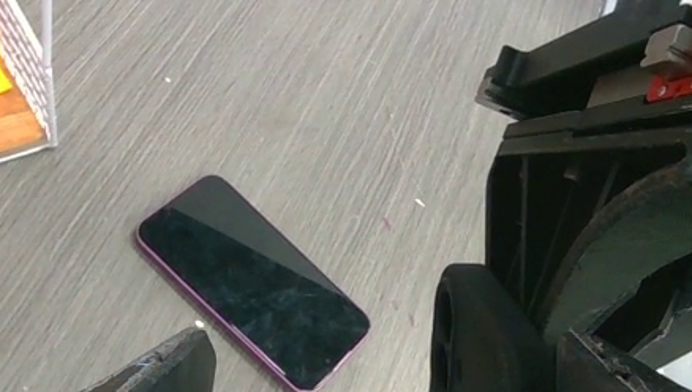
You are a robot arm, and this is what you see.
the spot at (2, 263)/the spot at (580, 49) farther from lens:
spot at (2, 263)
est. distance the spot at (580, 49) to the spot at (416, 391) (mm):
326
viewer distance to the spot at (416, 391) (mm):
435
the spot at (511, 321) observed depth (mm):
167
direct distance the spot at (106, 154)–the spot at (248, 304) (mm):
130
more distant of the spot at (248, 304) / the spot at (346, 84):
spot at (346, 84)
